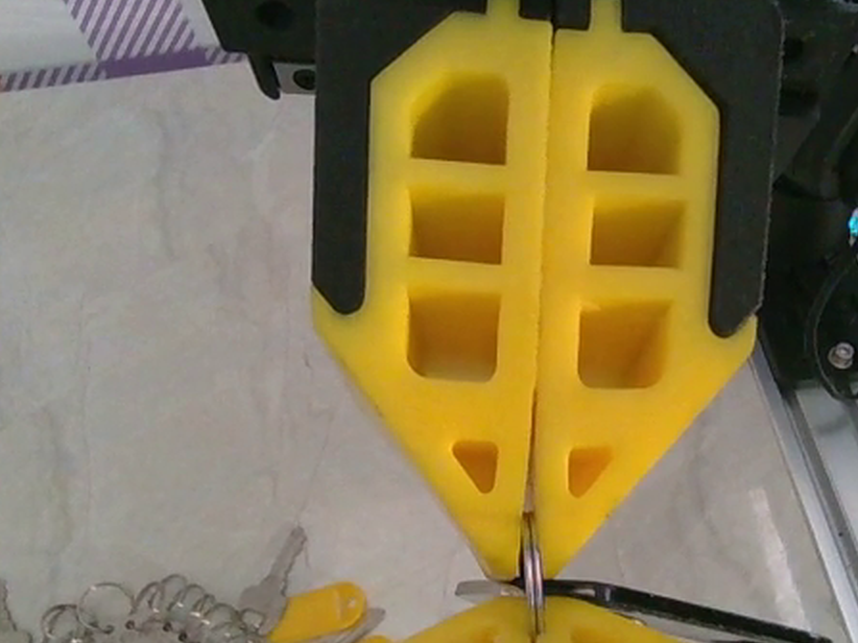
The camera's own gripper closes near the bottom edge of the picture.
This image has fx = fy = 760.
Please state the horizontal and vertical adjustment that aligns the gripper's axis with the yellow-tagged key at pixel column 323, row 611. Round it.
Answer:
10 cm left and 19 cm down.
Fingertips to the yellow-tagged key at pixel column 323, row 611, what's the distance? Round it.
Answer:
29 cm.
